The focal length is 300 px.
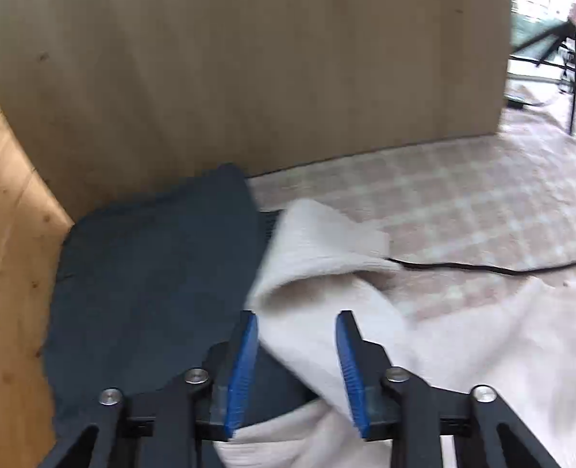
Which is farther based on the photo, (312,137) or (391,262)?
(312,137)

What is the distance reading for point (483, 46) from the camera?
21.7 cm

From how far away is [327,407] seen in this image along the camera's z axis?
165 mm

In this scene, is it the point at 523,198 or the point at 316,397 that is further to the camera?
the point at 523,198

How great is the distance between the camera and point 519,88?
13.13 inches

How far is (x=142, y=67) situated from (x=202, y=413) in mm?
272

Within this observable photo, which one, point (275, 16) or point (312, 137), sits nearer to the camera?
point (275, 16)

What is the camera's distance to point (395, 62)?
9.37 inches

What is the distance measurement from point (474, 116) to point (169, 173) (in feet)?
1.185

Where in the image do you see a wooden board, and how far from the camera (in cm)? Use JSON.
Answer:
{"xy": [254, 36], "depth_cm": 21.2}

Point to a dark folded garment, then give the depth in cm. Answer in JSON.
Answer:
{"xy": [148, 281], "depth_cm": 22.4}

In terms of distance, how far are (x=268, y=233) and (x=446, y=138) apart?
245mm

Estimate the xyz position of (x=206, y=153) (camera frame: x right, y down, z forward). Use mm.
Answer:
(-84, -84, 291)

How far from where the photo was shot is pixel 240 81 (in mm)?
242

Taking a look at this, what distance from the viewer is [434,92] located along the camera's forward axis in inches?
10.32

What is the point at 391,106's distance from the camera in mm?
275

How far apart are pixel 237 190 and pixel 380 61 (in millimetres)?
181

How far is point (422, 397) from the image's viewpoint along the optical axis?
6.2 centimetres

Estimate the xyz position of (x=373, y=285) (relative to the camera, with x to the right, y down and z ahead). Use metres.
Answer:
(0.070, 0.042, 0.232)
